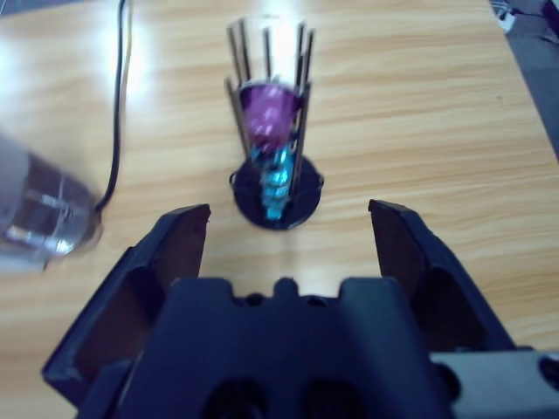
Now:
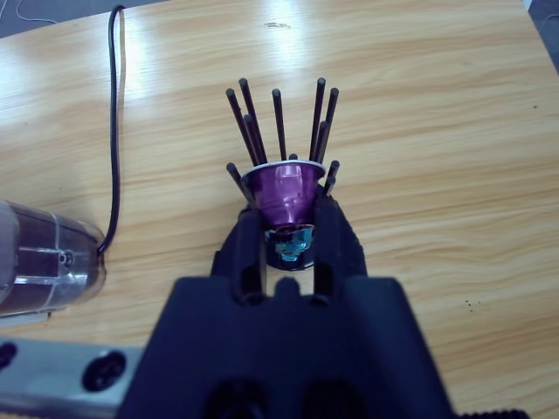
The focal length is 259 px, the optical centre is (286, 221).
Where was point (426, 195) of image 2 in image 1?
[399, 168]
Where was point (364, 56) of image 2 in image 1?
[348, 47]
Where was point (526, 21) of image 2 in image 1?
[492, 24]
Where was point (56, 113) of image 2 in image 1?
[63, 85]
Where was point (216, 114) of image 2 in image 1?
[210, 91]
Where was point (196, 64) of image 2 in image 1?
[196, 47]
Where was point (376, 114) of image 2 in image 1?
[357, 98]
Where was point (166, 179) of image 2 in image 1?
[163, 146]
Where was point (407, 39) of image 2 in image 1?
[386, 35]
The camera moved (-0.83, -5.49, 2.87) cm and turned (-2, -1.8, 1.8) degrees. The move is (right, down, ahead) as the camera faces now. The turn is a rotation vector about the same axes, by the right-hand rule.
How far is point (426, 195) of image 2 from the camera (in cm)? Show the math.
Same point in image 1: (399, 168)
Lens distortion: small
With the camera's turn undone = (399, 168) rotated by (2, 1.8, -1.8) degrees = (408, 154)
Parallax in y = 154 - 195 = -41 px
Pixels from centre = 154 - 221 = -67 px
Depth = (focal length × move down - pixels from centre × move ahead) / parallax = (259 × (-5.49) - (-67) × 2.87) / (-41) = (-1421.91 - (-192.29)) / (-41) = -1229.62 / (-41) = 30.0 cm
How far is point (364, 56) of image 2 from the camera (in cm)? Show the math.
Same point in image 1: (348, 47)
Lens distortion: small
With the camera's turn undone = (348, 47) rotated by (2, 1.8, -1.8) degrees = (352, 30)
Parallax in y = 30 - 56 = -26 px
Pixels from centre = 30 - 221 = -191 px
Depth = (focal length × move down - pixels from centre × move ahead) / parallax = (259 × (-5.49) - (-191) × 2.87) / (-26) = (-1421.91 - (-548.17)) / (-26) = -873.74 / (-26) = 33.6 cm
